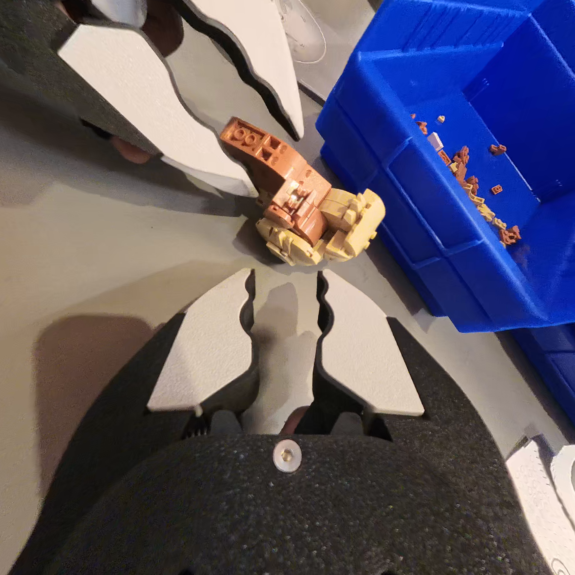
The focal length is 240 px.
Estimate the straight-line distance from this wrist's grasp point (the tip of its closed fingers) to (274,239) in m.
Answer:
0.022

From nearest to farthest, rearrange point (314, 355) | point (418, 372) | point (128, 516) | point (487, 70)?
point (128, 516)
point (418, 372)
point (314, 355)
point (487, 70)

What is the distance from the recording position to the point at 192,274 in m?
0.149

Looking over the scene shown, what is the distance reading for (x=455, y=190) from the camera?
0.148m

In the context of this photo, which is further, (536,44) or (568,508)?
(536,44)

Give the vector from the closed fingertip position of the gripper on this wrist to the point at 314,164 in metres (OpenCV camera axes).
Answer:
(0.025, -0.103, 0.075)

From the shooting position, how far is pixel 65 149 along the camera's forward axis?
0.464 feet

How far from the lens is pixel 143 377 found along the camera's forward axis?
0.225 ft

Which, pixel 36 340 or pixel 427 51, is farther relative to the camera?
pixel 427 51

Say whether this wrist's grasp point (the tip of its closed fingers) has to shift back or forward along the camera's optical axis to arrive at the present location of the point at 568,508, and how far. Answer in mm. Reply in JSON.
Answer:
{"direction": "forward", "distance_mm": 68}

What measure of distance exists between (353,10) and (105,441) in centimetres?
51.6

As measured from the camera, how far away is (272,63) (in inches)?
4.45

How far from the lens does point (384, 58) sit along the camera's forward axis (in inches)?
6.41

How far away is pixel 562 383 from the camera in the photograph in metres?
0.233

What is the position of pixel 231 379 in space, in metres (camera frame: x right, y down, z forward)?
(-0.016, 0.026, 0.069)

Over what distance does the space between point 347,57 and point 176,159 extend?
30.2cm

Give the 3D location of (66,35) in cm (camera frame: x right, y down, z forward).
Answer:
(-7.4, -8.5, 8.1)

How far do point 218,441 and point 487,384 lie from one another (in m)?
0.270

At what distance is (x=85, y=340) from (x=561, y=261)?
0.318 metres

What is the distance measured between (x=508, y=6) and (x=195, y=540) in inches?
15.80

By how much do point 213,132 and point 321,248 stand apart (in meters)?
0.083

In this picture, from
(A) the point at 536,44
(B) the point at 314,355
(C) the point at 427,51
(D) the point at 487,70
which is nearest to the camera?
(B) the point at 314,355

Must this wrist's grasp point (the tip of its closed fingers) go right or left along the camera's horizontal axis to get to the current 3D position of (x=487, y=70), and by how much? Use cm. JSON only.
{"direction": "right", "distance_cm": 24.6}

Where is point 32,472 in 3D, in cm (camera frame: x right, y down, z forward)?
(-10.6, 7.7, 10.1)

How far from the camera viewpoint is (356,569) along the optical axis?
3.7 centimetres

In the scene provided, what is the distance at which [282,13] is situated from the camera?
252 millimetres

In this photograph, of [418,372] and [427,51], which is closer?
[418,372]
